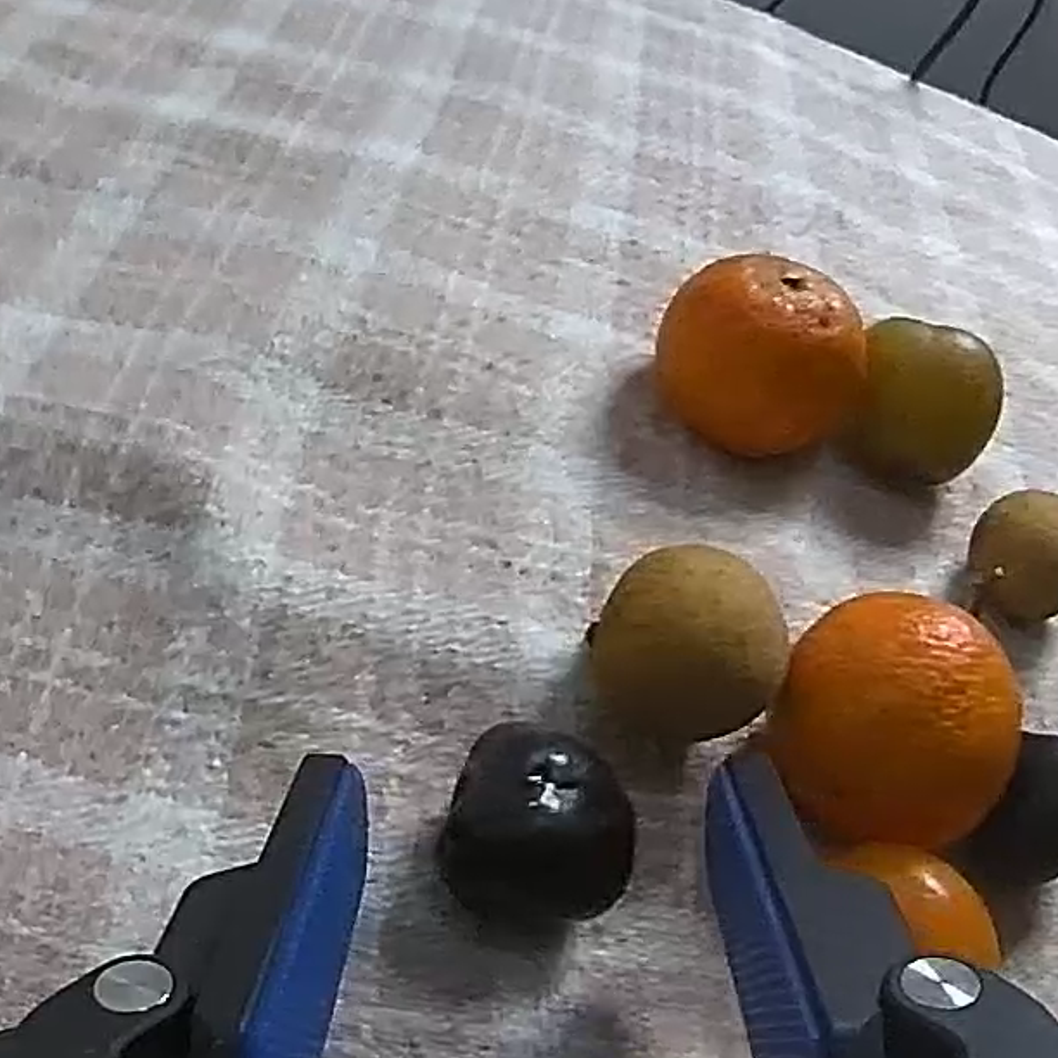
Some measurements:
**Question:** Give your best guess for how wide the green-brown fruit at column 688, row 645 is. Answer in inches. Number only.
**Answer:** 1.0

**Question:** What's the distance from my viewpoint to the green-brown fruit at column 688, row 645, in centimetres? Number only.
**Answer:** 13.4

